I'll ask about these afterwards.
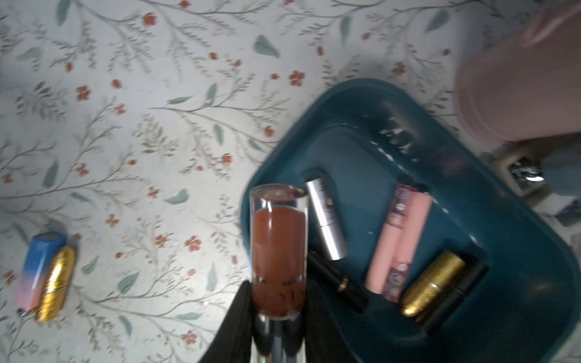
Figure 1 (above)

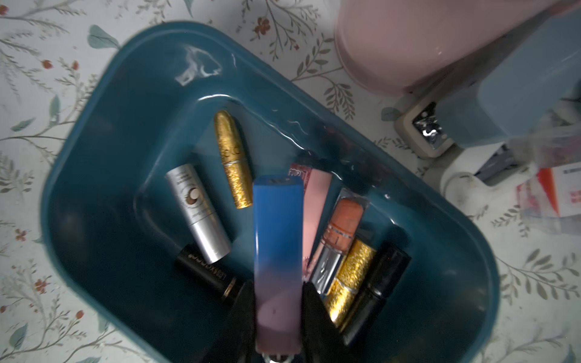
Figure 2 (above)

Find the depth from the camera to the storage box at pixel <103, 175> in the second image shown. 14.1 centimeters
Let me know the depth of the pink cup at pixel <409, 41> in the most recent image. 10.5 centimeters
